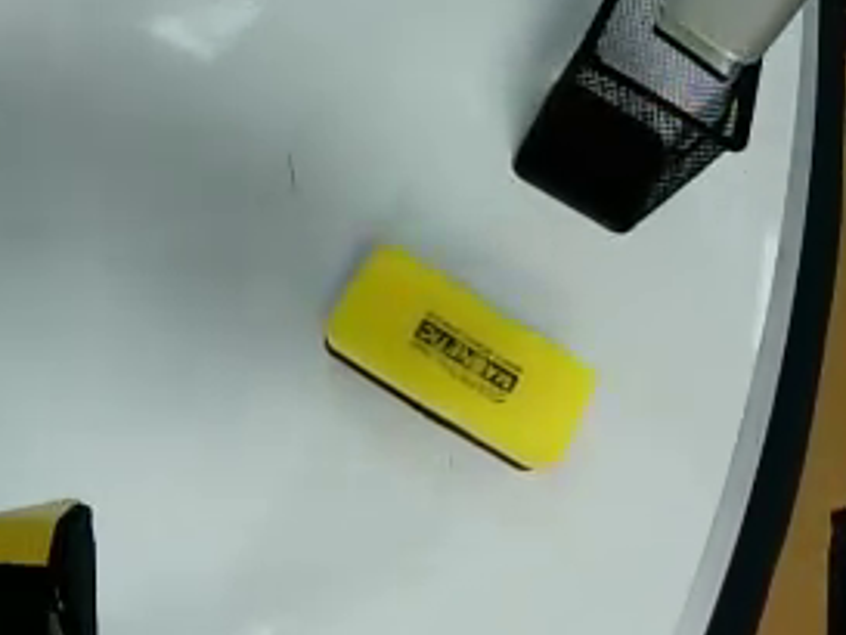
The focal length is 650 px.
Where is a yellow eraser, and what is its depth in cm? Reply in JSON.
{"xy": [407, 326], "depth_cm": 25.8}
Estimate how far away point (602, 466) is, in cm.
28.1
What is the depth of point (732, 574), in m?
0.275
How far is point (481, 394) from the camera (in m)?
0.254
